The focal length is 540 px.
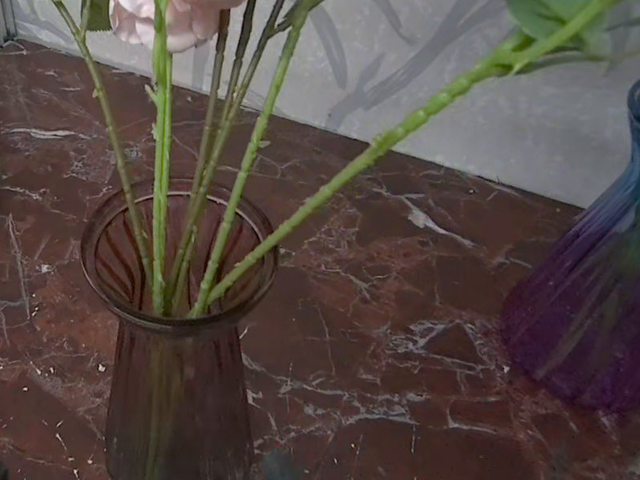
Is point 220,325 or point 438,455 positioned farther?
point 438,455

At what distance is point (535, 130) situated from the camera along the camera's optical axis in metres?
0.701

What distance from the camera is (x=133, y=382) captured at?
0.960 feet

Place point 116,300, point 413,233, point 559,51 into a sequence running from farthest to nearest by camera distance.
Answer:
point 413,233 > point 116,300 > point 559,51

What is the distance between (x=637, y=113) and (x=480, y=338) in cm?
21.8

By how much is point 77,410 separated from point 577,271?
0.384 m

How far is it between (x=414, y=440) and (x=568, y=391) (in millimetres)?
123

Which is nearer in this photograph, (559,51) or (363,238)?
(559,51)

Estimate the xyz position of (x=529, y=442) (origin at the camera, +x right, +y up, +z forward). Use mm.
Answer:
(138, -135, 496)

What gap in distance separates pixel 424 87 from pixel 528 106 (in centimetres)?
10.2

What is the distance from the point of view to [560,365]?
1.665 feet

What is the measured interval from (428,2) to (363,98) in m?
0.131

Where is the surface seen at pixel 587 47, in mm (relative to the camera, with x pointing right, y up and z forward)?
(66, 49, 173)

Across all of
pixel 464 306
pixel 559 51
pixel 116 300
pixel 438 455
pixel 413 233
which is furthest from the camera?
pixel 413 233

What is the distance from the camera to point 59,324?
0.459 metres

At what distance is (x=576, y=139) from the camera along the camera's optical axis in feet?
2.281

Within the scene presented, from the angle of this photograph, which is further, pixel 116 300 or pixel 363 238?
pixel 363 238

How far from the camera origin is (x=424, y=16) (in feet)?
2.161

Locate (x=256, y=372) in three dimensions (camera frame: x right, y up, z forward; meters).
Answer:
(-0.057, -0.103, 0.477)

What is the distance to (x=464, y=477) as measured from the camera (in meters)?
0.462

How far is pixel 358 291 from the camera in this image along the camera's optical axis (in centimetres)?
56.1

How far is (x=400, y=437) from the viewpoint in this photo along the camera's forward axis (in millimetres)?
471

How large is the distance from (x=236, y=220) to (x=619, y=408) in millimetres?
349
